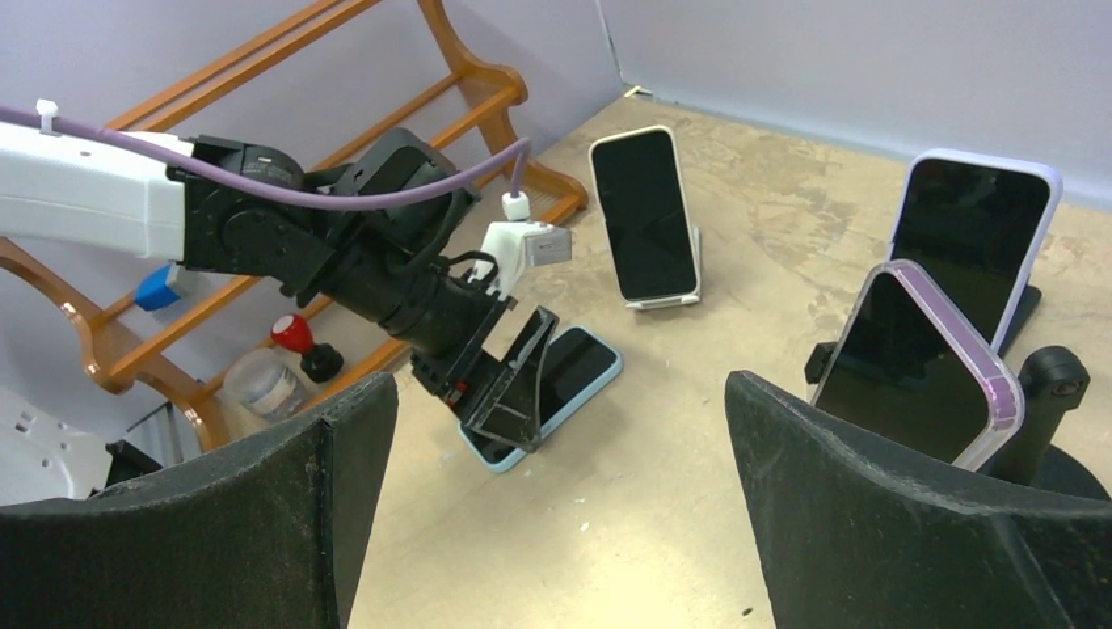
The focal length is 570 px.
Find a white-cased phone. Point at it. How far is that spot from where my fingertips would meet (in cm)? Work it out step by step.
Where the fingertips would meet: pixel (560, 382), depth ≈ 15.0 cm
White-cased phone: pixel (643, 216), depth ≈ 49.2 cm
Ahead = object depth - fingertip depth = 49.2 - 15.0 = 34.2 cm
Right of the fingertips ≈ 6.8 cm
Down from the fingertips ≈ -10.8 cm
Distance = √(ahead² + right² + down²) = √(34.2² + 6.8² + (-10.8)²) = 36.5 cm
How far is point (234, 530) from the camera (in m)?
0.076
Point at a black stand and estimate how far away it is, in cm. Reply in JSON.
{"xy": [1056, 380], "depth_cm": 23.4}
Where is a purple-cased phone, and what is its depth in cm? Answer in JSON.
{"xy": [918, 359], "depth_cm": 20.6}
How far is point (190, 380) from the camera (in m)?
0.640
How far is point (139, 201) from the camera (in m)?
0.286
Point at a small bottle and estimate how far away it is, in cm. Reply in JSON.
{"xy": [269, 384], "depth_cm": 56.8}
